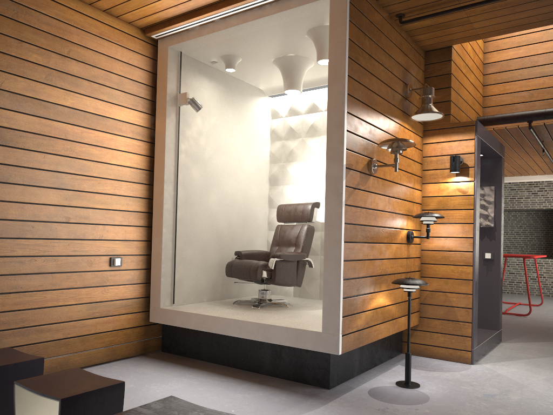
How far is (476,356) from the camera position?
458 centimetres

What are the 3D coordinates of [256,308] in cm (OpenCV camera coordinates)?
(-19, 74, 456)

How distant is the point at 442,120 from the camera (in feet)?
15.5

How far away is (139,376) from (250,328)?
973 mm

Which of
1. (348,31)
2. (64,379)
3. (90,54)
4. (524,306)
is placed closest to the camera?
(64,379)

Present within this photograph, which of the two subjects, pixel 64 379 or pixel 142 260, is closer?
pixel 64 379

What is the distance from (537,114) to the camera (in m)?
5.20

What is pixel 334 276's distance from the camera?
3419 millimetres

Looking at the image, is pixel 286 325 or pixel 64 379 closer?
pixel 64 379

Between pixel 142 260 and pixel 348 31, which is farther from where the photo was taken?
pixel 142 260

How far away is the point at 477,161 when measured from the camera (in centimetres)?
456

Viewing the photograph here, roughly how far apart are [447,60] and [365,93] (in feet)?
5.10

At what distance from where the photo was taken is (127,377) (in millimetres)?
3801

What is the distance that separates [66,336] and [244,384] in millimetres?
1509

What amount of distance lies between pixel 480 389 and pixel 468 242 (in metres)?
1.41

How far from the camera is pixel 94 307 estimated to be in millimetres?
4093

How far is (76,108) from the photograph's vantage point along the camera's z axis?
3944 mm

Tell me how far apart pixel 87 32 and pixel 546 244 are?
1155cm

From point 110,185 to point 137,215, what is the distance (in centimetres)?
40

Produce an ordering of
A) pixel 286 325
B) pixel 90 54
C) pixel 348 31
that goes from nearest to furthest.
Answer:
1. pixel 348 31
2. pixel 286 325
3. pixel 90 54

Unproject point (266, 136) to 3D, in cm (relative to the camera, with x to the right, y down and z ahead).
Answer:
(-12, -115, 579)

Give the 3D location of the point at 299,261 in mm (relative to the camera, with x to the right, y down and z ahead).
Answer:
(239, 303, 4868)

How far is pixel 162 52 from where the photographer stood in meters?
4.54
